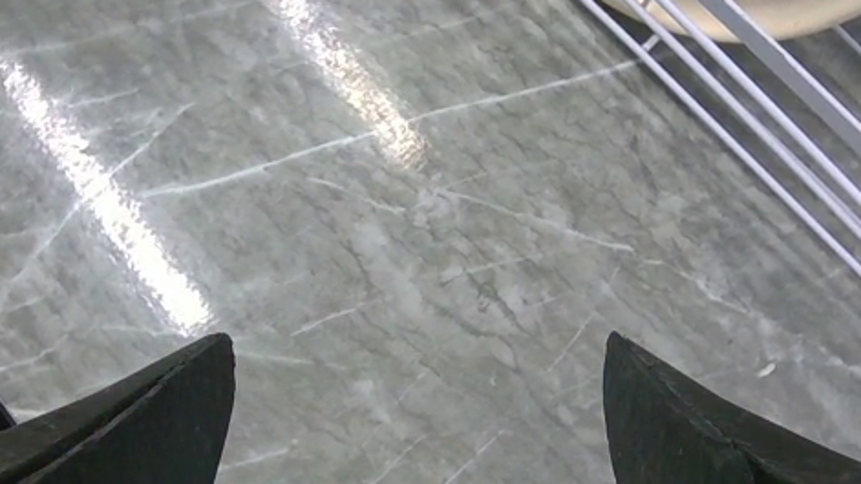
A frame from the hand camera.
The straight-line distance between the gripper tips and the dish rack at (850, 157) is 28.4 cm.
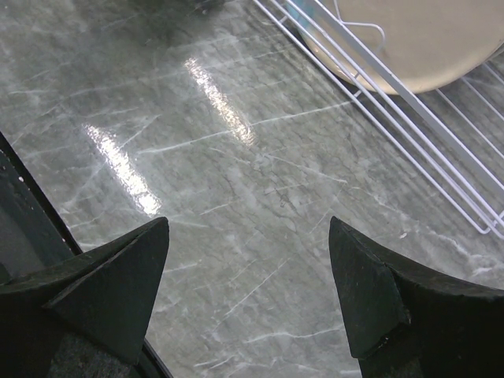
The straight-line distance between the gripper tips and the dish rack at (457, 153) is 30.0 cm.
